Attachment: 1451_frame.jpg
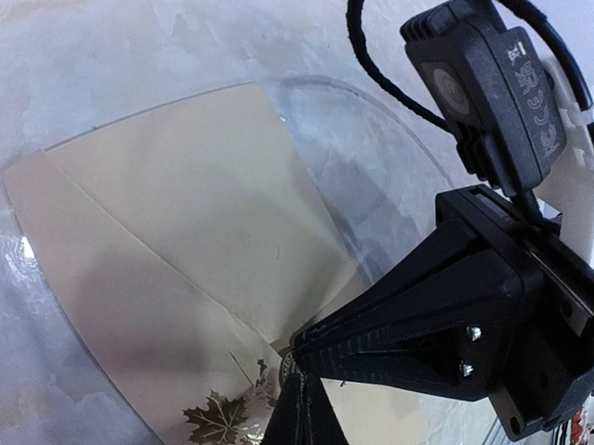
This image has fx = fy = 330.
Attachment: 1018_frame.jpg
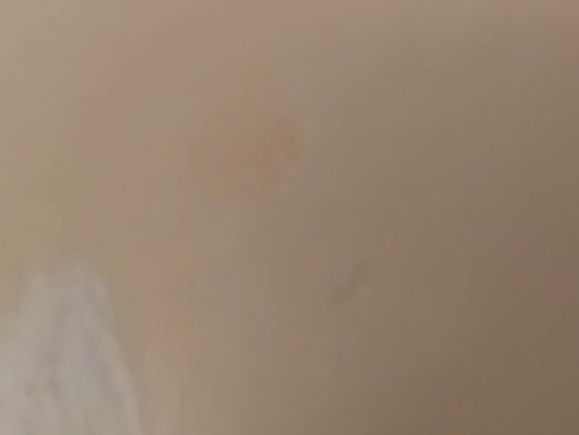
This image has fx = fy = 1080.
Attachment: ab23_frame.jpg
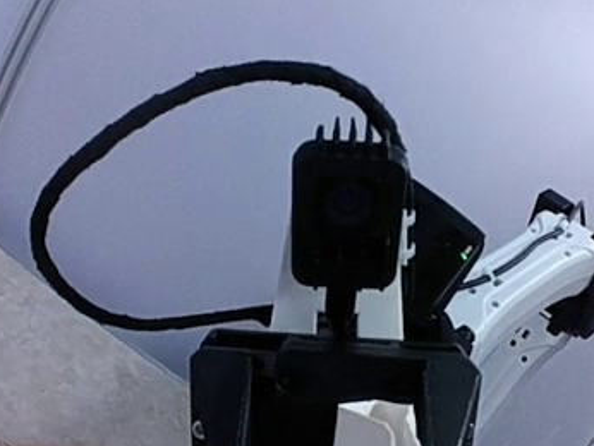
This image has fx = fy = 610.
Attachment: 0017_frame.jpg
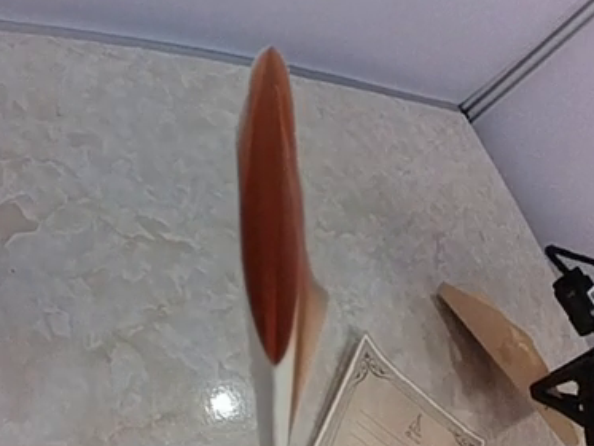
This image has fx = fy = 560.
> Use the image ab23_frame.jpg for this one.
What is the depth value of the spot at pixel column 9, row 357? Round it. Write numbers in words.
sixty-two centimetres
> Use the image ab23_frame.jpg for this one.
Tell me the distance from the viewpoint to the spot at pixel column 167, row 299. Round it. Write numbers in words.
eighty-five centimetres
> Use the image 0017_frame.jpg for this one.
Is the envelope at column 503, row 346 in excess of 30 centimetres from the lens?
yes
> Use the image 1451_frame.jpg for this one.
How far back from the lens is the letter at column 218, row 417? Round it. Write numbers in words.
ten centimetres
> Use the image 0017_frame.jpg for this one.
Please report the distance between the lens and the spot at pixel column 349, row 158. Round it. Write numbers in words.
sixty-three centimetres
